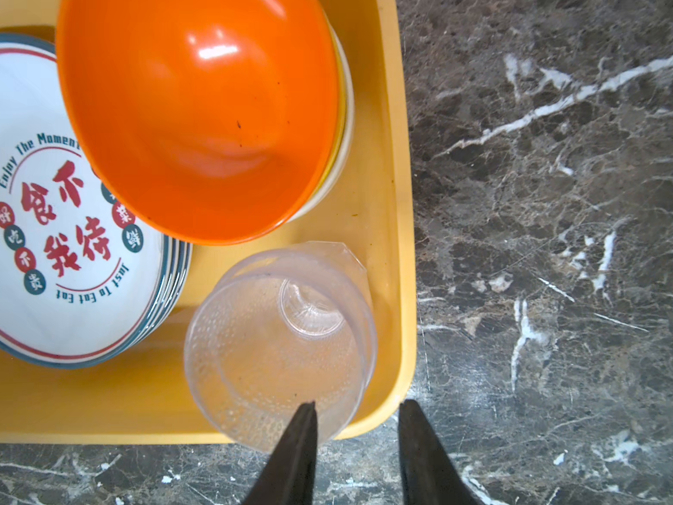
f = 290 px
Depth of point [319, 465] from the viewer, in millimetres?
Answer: Close to 259 millimetres.
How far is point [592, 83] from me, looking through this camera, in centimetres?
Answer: 17.2 centimetres.
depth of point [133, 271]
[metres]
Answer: It's roughly 0.215 metres from the lens.
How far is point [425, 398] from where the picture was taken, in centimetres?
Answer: It's roughly 23.0 centimetres from the lens.
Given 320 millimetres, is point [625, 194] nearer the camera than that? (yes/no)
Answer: yes
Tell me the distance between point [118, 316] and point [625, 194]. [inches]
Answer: About 14.1 inches.
